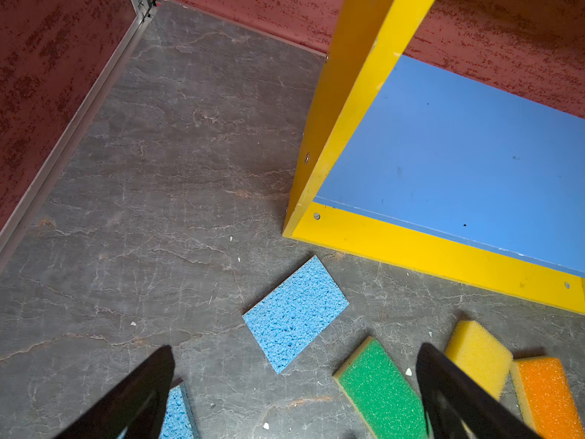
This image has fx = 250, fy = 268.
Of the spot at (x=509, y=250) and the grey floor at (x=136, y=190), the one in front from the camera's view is the spot at (x=509, y=250).
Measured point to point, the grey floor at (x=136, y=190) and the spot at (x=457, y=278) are 47.5 centimeters apart.
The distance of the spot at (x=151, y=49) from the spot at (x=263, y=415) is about 52.8 centimeters.
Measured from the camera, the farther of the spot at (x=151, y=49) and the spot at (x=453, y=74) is the spot at (x=151, y=49).
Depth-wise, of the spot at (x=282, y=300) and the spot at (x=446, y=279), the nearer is the spot at (x=282, y=300).
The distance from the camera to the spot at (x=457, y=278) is 36.8 centimeters.
